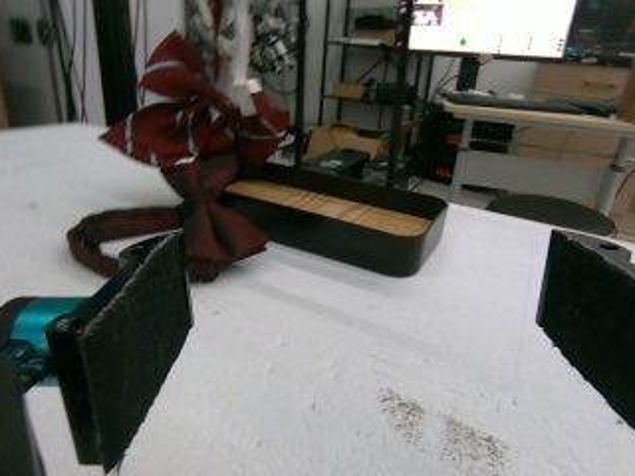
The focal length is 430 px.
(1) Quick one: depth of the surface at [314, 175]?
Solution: 1.3 feet.
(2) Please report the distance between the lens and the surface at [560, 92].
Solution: 7.0 feet.
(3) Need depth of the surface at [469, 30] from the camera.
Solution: 5.1 feet.
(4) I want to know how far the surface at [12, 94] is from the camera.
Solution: 6.7 feet.
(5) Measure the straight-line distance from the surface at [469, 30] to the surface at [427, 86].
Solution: 4.8 feet.
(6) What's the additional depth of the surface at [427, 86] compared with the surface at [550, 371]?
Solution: 9.0 feet.
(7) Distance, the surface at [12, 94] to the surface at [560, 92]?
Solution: 8.7 feet.
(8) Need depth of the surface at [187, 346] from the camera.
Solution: 0.7 feet.
